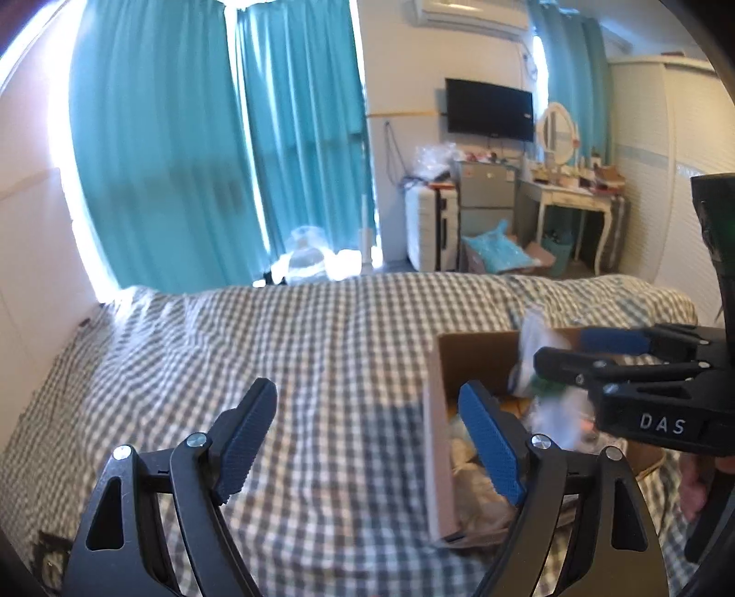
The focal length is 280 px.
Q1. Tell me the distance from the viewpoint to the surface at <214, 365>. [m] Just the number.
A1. 0.4

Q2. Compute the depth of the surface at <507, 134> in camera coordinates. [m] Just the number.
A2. 1.6

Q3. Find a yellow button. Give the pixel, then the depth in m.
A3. Not in the image.

